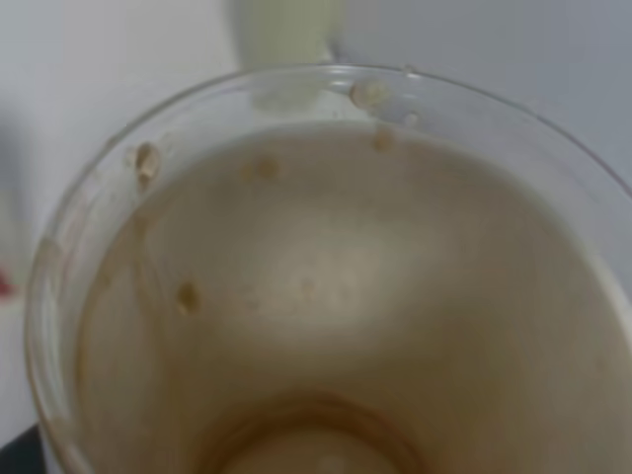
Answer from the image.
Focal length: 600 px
<question>Distance of the point at (x=611, y=33) from the lens?</question>
<answer>About 38.9 centimeters.</answer>
<question>quick q: the point at (x=2, y=85) under 60 centimeters from the cam?</question>
<answer>yes</answer>
